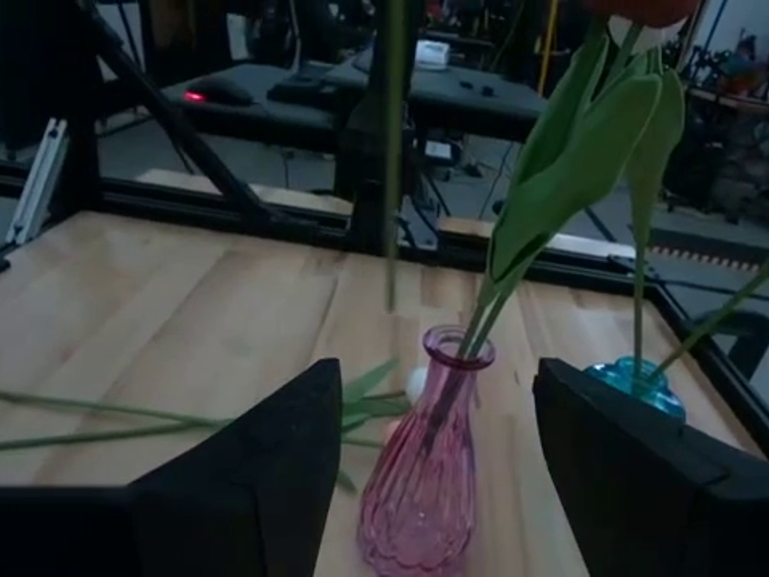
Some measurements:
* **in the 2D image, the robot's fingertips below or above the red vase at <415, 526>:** Above
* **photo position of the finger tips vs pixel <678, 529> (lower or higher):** Higher
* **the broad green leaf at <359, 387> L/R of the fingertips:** Left
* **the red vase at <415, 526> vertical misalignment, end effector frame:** Down by 0.163 metres
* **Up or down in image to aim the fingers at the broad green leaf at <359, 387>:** Down
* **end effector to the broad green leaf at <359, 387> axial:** 0.270 metres
